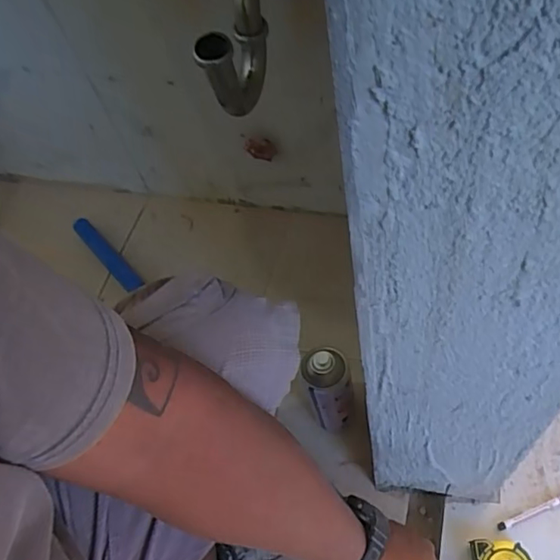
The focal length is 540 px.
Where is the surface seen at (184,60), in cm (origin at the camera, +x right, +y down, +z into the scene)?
(-12.9, -30.4, 80.5)

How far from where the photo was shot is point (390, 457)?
61.2 cm

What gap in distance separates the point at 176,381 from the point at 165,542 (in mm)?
177

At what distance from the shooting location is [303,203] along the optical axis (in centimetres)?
103.1

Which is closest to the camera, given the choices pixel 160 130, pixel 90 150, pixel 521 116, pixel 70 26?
pixel 521 116

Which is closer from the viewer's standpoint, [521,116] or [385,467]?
[521,116]

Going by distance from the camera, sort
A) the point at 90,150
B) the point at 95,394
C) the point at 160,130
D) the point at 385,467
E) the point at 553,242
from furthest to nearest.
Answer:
the point at 90,150
the point at 160,130
the point at 385,467
the point at 95,394
the point at 553,242

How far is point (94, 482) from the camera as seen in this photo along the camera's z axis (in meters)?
0.325

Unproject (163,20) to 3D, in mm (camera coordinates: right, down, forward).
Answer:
(-147, -335, 755)

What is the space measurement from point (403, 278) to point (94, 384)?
0.171m

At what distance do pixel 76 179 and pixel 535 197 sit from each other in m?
1.085

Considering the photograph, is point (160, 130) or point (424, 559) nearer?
point (424, 559)

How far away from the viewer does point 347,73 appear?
20.1 centimetres

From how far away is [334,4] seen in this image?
182 mm

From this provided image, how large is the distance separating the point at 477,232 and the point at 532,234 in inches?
1.00

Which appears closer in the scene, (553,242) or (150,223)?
(553,242)

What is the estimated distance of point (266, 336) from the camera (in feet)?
1.408

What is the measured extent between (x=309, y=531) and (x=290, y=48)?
61.6cm

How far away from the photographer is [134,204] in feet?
3.766

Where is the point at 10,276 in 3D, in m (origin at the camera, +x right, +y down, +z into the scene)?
(-0.119, -0.001, 0.259)

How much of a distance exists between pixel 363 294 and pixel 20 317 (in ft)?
0.591

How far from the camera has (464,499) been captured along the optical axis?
2.231 ft

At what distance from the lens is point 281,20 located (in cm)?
74.2
